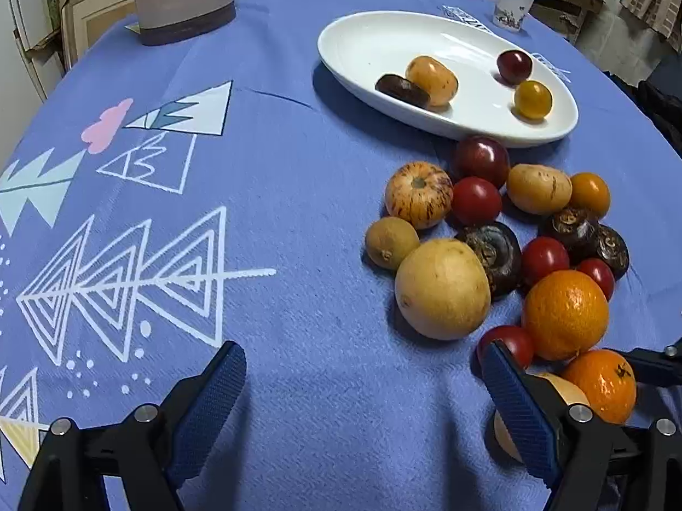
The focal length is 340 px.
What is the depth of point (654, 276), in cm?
19.8
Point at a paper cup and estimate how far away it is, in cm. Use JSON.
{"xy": [514, 7], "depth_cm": 42.5}
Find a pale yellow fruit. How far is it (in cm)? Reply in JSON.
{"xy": [443, 289], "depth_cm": 13.3}
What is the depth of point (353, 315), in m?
0.165
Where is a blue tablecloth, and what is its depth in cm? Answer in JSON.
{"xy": [282, 209], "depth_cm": 19.8}
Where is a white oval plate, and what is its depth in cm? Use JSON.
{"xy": [391, 45], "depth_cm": 32.5}
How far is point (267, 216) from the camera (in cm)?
19.4
